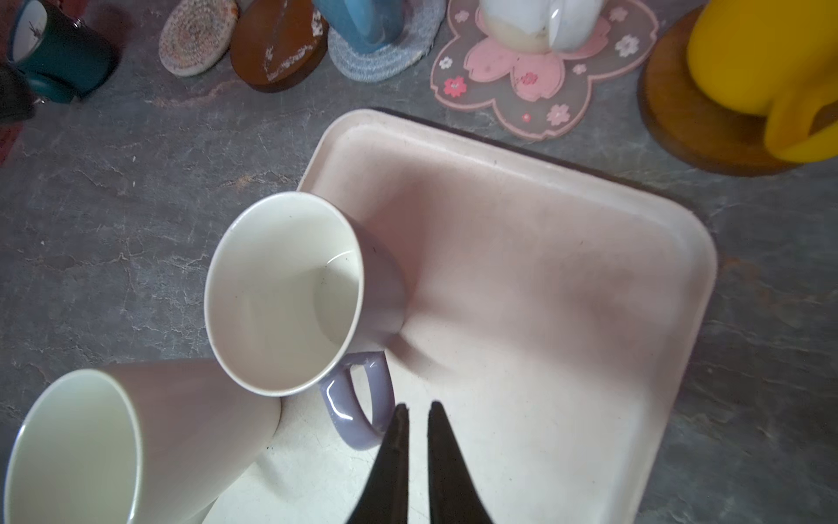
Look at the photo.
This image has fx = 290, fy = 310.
[request] Along the line the hand is pointing, how far ahead of the fingertips does the plain white cup located at <333, 306> lie? Report lengths in centimetres. Tell me briefly.
[reply] Looks like 11.9 cm.
[request] Quick one: fingertip distance to the handle located at <362, 433>? Report lengths in centimetres. Tell me briefly.
[reply] 5.0 cm, roughly.
[request] Figure out whether the plain white cup located at <333, 306> lies left or right of the hand. Tell me briefly.
[reply] For the plain white cup located at <333, 306>, it's left.
[request] how far forward must the claw go to be level with the tray located at <560, 270>
Report lengths in centimetres. Tell me briefly.
[reply] Around 10.2 cm to go.
